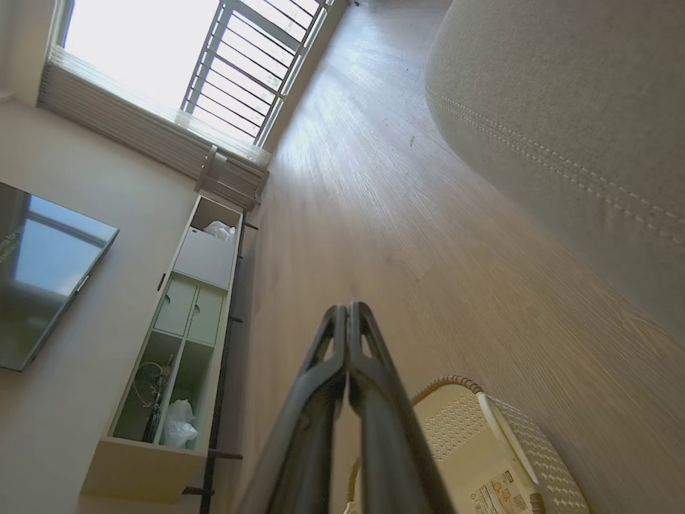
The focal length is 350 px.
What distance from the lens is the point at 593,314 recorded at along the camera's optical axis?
0.476 meters

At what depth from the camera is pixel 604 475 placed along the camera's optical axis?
0.399 metres

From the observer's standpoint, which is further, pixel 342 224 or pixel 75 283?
pixel 75 283

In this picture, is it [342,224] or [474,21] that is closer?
[474,21]

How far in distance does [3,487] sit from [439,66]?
69.63 inches

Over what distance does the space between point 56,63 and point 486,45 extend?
374.4 cm

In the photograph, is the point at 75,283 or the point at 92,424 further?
the point at 75,283

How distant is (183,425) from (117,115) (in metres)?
2.832

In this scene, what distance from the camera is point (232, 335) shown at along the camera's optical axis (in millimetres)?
2190

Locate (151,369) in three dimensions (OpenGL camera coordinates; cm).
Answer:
(-84.8, -50.1, -156.8)

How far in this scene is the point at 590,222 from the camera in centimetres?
20.2

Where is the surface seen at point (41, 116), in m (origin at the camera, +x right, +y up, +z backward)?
(-2.511, 1.174, -2.888)

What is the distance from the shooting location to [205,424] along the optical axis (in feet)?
4.471

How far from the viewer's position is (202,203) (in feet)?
8.694

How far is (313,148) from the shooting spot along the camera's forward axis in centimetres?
220.3

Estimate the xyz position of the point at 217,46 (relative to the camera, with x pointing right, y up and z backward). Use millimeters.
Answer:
(-1107, 1853, -3104)

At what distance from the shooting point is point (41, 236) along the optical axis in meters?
1.907

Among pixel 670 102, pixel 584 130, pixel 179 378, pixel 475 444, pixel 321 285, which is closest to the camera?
pixel 670 102

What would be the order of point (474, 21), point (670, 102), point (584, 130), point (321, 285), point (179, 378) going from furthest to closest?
1. point (179, 378)
2. point (321, 285)
3. point (474, 21)
4. point (584, 130)
5. point (670, 102)

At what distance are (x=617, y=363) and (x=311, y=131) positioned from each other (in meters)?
2.319

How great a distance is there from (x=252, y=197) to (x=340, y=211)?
210.2 centimetres

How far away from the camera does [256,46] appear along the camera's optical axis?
317.0 centimetres

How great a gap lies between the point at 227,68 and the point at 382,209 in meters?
2.874
